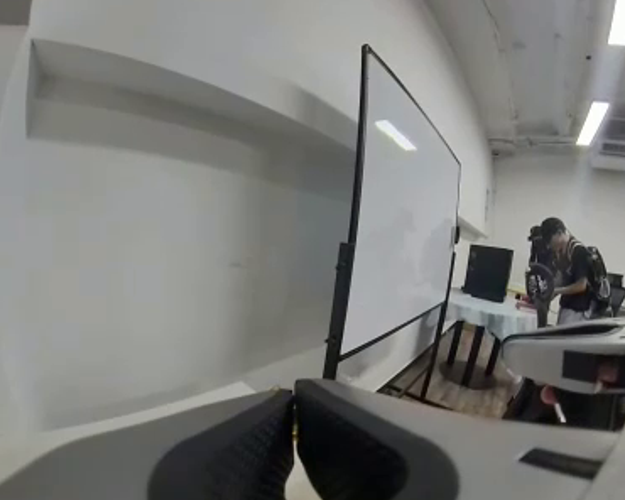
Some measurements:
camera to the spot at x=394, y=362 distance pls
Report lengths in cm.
around 178.8 cm

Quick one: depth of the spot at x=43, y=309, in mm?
around 361 mm

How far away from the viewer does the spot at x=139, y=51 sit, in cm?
around 34.7 cm

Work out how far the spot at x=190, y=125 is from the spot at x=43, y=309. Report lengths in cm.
around 56.9 cm

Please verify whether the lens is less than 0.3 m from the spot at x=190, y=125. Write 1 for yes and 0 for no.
0

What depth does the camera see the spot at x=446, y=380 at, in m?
around 1.936 m

